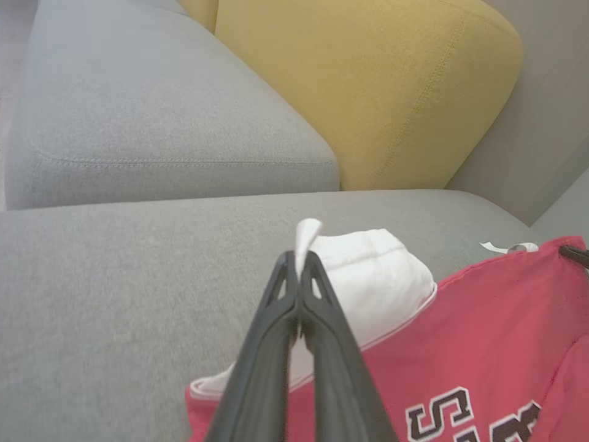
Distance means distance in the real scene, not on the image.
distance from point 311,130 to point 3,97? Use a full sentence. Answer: The straight-line distance between point 311,130 and point 3,97 is 114.6 cm.
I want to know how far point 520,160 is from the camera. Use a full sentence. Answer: The range from the camera to point 520,160 is 68.6 cm.
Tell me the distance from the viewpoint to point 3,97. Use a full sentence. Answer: From the lens, point 3,97 is about 103.6 cm away.
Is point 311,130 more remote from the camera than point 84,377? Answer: yes
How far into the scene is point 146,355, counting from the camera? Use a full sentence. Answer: The distance between the camera and point 146,355 comes out to 18.8 cm.
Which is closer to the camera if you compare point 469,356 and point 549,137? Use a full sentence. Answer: From the camera's viewpoint, the closer of point 469,356 and point 549,137 is point 469,356.
